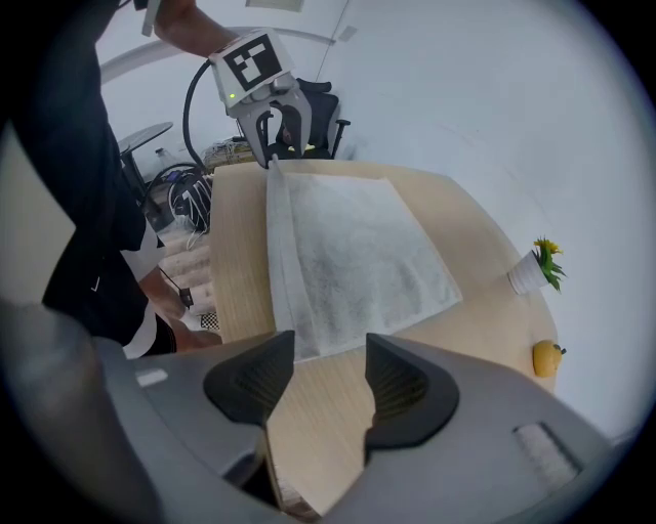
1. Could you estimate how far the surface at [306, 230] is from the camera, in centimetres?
Estimated at 20.1 centimetres.
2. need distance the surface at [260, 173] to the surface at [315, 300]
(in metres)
It comes to 0.257 metres.
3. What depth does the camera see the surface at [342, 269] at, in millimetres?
It's about 181 millimetres away.
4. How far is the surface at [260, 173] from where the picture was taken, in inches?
10.1 inches.
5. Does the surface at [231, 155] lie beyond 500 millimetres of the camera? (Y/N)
Y
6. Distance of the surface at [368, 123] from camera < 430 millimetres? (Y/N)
N
